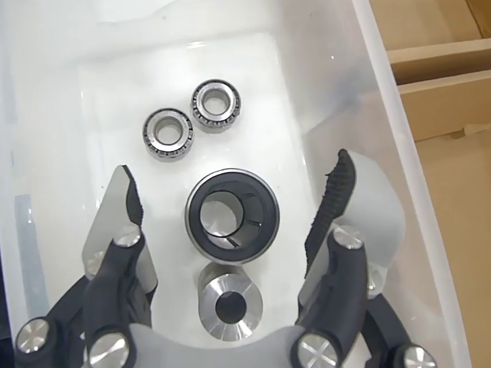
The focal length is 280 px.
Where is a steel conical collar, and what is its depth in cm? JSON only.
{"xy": [212, 295], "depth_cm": 15.6}
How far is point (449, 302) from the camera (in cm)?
12.3
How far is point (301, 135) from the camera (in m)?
0.228
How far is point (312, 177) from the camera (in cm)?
22.2
